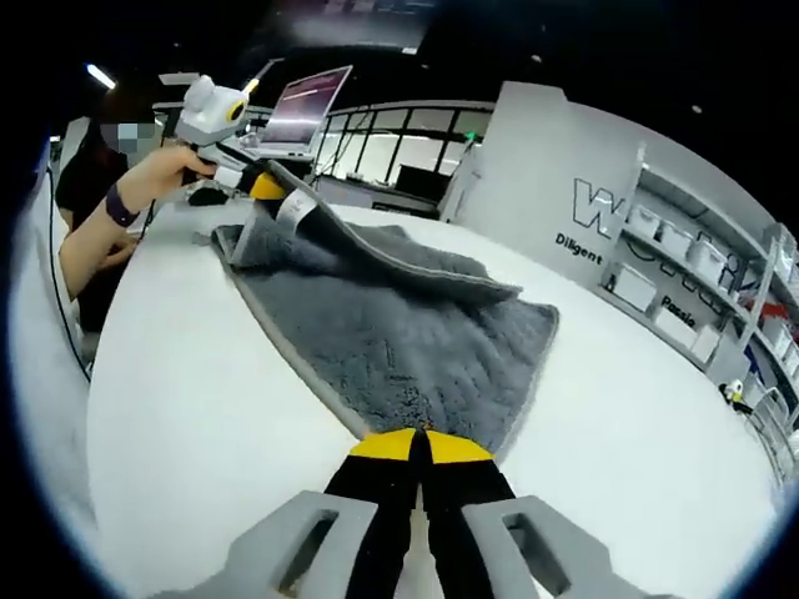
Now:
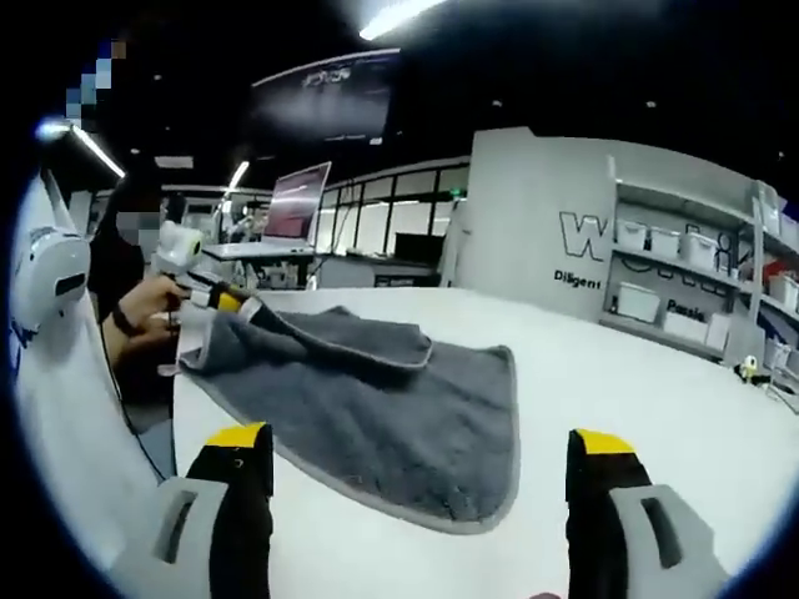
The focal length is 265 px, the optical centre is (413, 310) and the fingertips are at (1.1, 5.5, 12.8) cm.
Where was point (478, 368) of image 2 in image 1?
[518, 317]
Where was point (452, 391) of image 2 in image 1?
[480, 324]
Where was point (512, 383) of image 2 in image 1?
[548, 343]
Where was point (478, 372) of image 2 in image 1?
[517, 320]
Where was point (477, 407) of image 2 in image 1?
[500, 350]
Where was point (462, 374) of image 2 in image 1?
[500, 317]
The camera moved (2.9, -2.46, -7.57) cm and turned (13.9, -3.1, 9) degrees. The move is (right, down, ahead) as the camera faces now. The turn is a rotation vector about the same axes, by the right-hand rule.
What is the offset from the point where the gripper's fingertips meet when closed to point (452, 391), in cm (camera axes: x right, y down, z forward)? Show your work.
In image 1: (480, 324)
Lens distortion: small
Without the rotation = (480, 324) rotated by (-13.9, 3.1, -9) degrees = (505, 378)
Disparity in x = 505 − 452 = 53 px
Pixels from centre = 505 − 413 = 92 px
Depth = (focal length × move right − pixels from centre × move ahead) ÷ disparity = (265 × 2.9 − 92 × (-7.57)) ÷ 53 = (768.5 − (-696.44)) ÷ 53 = 1464.94 ÷ 53 = 27.6 cm
Right of the camera ≈ 4.3 cm
Down from the camera ≈ 8.7 cm
Offset = (right, down, depth) − fingertips = (4.3, 8.7, 27.6) − (1.1, 5.5, 12.8) = (3.2, 3.2, 14.8) cm
Between the fingers? no
